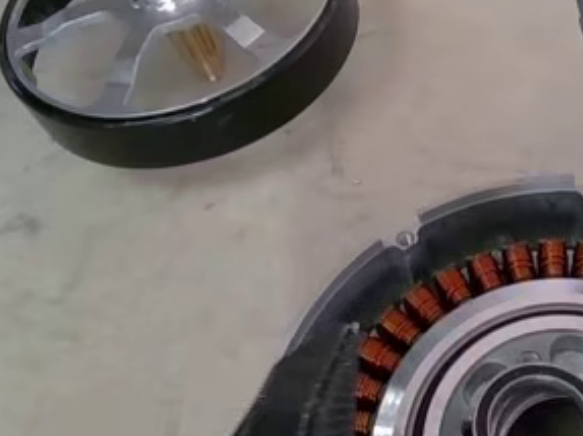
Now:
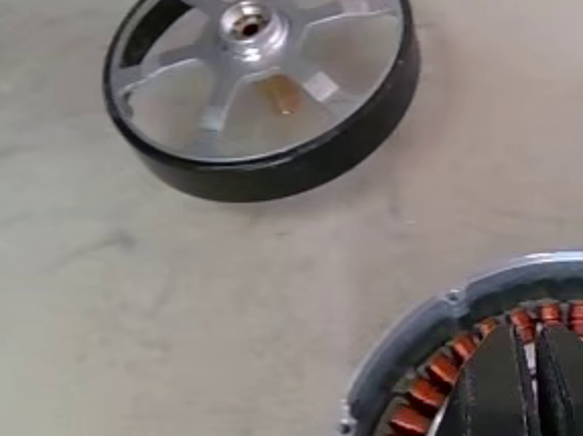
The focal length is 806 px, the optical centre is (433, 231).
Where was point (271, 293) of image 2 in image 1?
[198, 268]
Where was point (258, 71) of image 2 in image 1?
[174, 20]
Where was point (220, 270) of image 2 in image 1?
[139, 248]
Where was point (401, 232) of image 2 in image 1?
[344, 193]
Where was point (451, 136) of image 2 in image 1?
[397, 91]
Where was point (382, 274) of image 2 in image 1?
[325, 240]
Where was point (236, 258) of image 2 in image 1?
[157, 234]
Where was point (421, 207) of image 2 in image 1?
[366, 166]
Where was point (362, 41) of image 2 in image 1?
out of view
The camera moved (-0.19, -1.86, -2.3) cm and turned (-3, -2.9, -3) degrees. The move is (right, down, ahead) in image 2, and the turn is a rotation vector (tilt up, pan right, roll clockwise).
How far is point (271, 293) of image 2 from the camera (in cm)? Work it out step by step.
Same point in image 1: (198, 268)
Lens distortion: small
With the camera's turn undone = (198, 268) rotated by (3, 2.9, 3) degrees = (241, 214)
Disparity in y = 214 - 293 = -79 px
Pixels from centre = 214 - 231 = -17 px
Depth = (focal length × move down - pixels from centre × move ahead) / disparity = (806 × (-1.86) - (-17) × (-2.3)) / (-79) = (-1499.16 - 39.1) / (-79) = -1538.26 / (-79) = 19.5 cm
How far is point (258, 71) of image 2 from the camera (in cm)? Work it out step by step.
Same point in image 1: (174, 20)
Lens distortion: small
With the camera's turn undone = (174, 20) rotated by (3, 2.9, 3) degrees = (227, -35)
Disparity in y = -35 - 71 = -106 px
Pixels from centre = -35 - 231 = -266 px
Depth = (focal length × move down - pixels from centre × move ahead) / disparity = (806 × (-1.86) - (-266) × (-2.3)) / (-106) = (-1499.16 - 611.8) / (-106) = -2110.96 / (-106) = 19.9 cm
